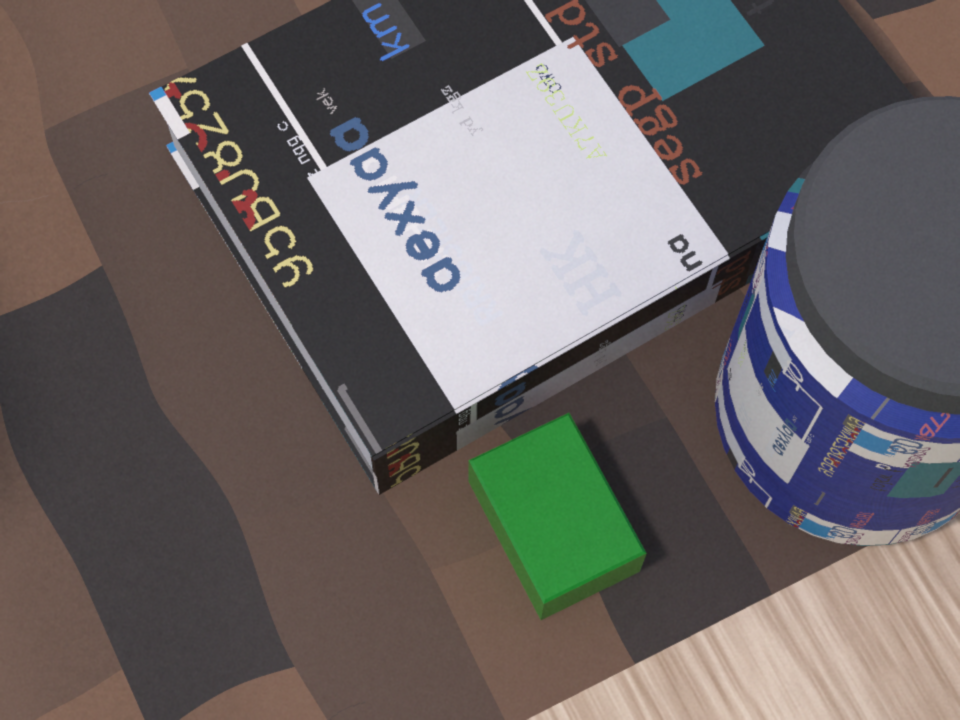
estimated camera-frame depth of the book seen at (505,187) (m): 0.493
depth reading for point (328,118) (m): 0.500
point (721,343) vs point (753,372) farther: point (721,343)
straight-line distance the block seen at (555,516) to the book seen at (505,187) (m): 0.091
